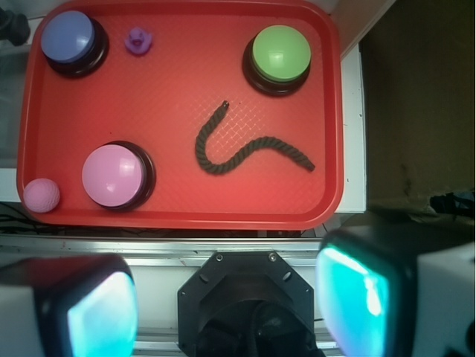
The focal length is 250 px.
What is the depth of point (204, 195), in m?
0.30
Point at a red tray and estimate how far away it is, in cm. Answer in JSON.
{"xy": [327, 112], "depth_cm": 31.3}
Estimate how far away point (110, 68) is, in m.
0.31
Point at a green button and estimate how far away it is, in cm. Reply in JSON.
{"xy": [281, 50], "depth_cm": 28.5}
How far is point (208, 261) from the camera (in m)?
0.27
